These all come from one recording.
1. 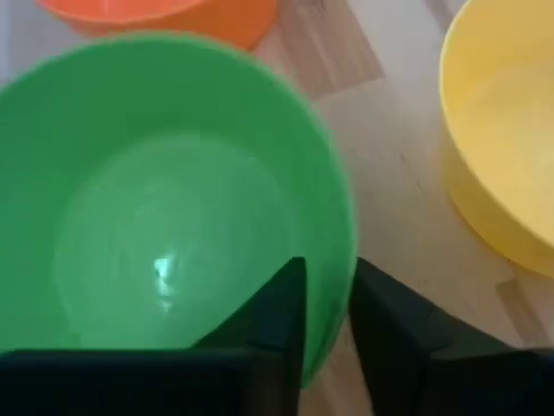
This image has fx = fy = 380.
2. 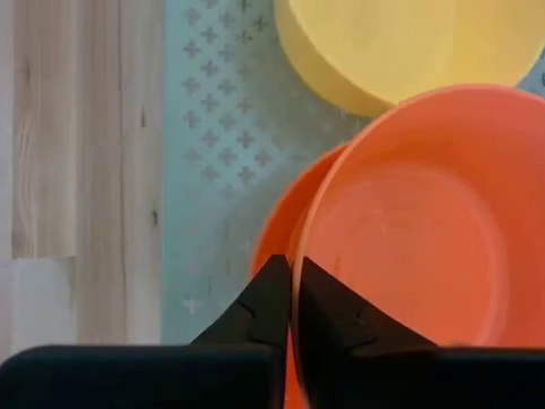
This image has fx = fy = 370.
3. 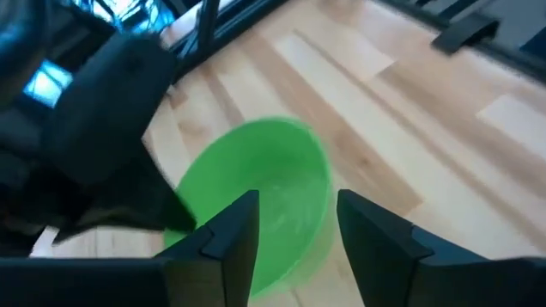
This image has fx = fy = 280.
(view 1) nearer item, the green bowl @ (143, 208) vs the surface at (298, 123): surface at (298, 123)
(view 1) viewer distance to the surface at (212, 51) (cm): 11
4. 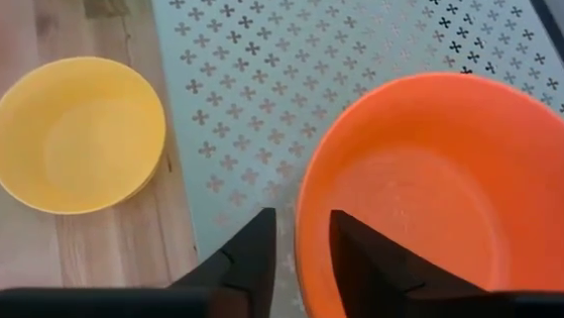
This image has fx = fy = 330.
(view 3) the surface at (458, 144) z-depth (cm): 24
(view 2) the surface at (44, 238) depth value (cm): 26
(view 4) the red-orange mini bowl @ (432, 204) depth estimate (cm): 14
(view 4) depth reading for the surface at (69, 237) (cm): 25
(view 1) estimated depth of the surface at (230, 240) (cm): 13
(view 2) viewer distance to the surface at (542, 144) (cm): 13
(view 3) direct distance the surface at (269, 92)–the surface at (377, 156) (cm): 17
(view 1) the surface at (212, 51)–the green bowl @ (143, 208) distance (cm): 6
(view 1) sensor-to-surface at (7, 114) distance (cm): 12
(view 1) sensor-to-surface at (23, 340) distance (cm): 11
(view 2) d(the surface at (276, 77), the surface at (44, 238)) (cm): 23
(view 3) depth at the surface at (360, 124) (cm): 29
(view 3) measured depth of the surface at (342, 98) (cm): 31
